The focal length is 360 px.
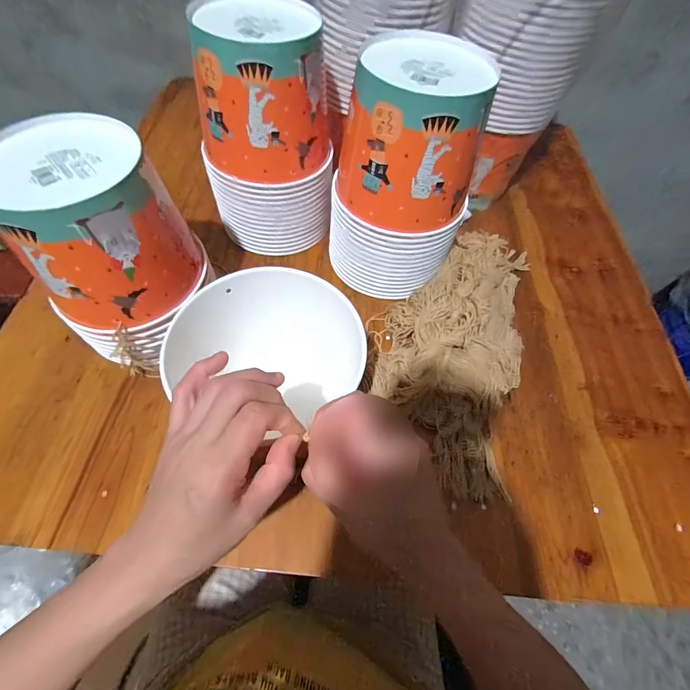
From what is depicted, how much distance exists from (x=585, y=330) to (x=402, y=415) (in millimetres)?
302

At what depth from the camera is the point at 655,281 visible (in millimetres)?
1210

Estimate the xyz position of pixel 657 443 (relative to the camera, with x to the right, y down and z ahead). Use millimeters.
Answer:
(354, 112, 407)

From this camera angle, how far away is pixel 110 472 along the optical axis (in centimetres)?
36.4

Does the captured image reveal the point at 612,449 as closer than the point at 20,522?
No

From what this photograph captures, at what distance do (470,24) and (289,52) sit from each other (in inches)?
9.37

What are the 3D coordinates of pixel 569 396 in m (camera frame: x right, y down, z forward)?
(0.270, 0.062, 0.431)

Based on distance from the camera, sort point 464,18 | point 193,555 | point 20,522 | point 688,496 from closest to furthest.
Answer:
point 193,555 → point 20,522 → point 688,496 → point 464,18

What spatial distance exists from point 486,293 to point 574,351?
0.145 m

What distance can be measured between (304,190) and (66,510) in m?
0.436

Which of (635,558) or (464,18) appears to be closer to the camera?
(635,558)

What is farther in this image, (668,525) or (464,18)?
(464,18)

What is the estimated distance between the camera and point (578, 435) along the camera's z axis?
40.8cm

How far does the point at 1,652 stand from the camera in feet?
0.708

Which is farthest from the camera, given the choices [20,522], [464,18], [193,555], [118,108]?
[118,108]

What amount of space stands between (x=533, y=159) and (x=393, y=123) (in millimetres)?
508

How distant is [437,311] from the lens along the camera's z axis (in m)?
0.427

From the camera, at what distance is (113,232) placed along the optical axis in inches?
11.51

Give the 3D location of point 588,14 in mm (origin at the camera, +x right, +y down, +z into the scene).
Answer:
(258, -351, 381)

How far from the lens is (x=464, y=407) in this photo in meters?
0.381

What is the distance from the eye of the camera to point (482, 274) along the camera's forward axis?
46.8 centimetres

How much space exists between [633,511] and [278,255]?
522 mm

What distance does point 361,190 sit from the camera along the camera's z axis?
15.17 inches
